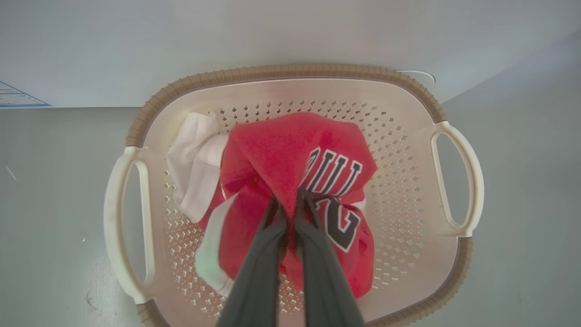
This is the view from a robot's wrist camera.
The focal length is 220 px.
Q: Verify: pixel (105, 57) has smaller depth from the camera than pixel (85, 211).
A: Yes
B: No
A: A
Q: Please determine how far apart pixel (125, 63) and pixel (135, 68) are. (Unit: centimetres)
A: 1.0 cm
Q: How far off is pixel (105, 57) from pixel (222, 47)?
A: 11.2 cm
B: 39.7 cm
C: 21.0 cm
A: A
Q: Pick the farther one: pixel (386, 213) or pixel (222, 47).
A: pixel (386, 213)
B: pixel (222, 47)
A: A
